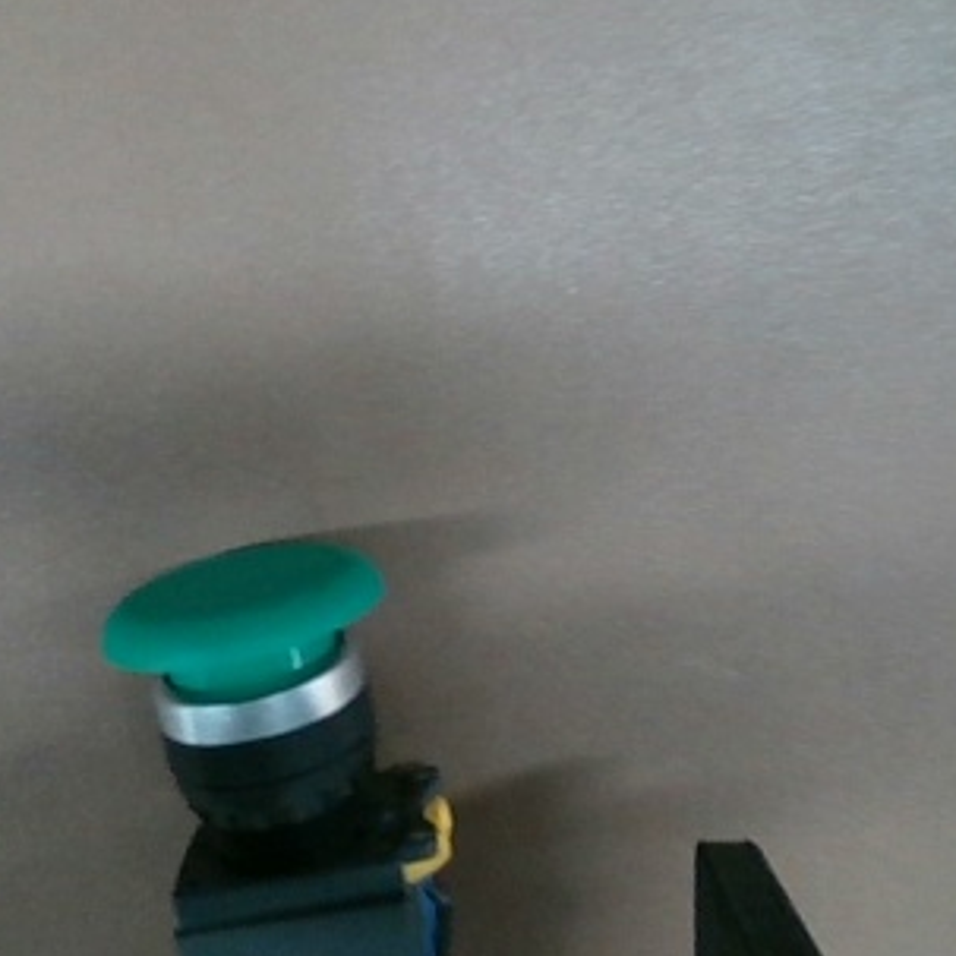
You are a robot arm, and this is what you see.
Query: What is the longest dimension of the green cap? Tell me briefly.
Result: It's about 38 millimetres long.
